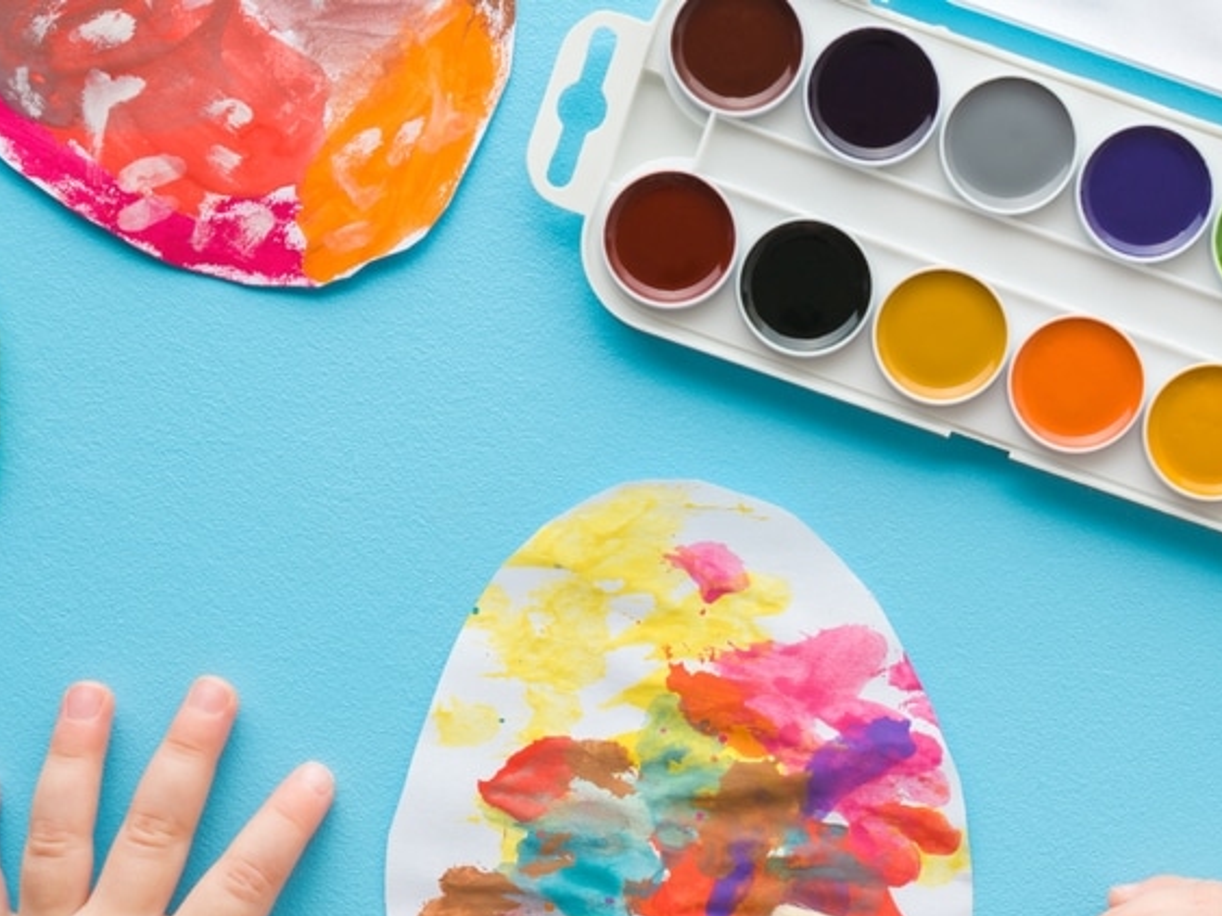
Check: the purple paint pan @ (1144, 194) nearer than 90 cm to camera?
A: Yes
B: No
A
what depth is the point at (1203, 841) at
A: 67.7 cm
B: 97.6 cm
C: 32.6 cm
D: 47.0 cm
D
Looking at this photo, what's the depth of the painted paper egg @ (667, 873)?
A: 46.6 cm
B: 32.7 cm
C: 22.9 cm
D: 16.1 cm
A
The point at (962, 611) from the point at (943, 126), distance?
A: 18.3 cm
B: 9.3 cm
B
The painted paper egg @ (667, 873) and the purple paint pan @ (1144, 194): distance?
A: 16.0 cm
B: 22.5 cm
C: 11.4 cm
D: 31.6 cm
A
Along the viewing direction, how far away is the point at (808, 378)?
A: 46.2 cm
B: 27.9 cm
A
Where along the depth axis is the point at (943, 126), counting from the camera?
A: 70.7 cm
B: 45.9 cm
C: 29.8 cm
B
